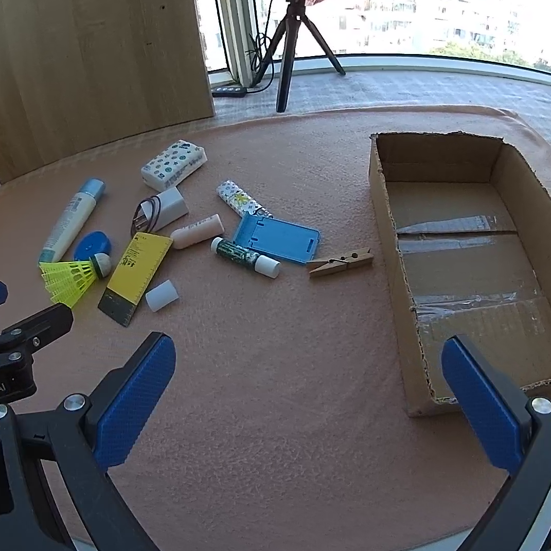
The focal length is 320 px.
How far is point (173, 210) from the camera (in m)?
0.32
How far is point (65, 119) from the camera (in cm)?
42.3
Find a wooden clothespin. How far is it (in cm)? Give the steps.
Pixel: (361, 256)
Endpoints: (309, 269), (371, 254)
Apparent size = sqrt((371 - 309)^2 + (269 - 254)^2) = 64 px
Physical size ≈ 5.7 cm
Distance from the camera = focal length * physical size / apparent size = 320 * 5.7 / 64 = 28.5 cm
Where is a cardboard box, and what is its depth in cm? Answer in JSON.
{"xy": [484, 259], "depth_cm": 27.3}
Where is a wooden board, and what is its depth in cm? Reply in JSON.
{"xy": [84, 55], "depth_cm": 36.0}
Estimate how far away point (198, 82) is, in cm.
44.2
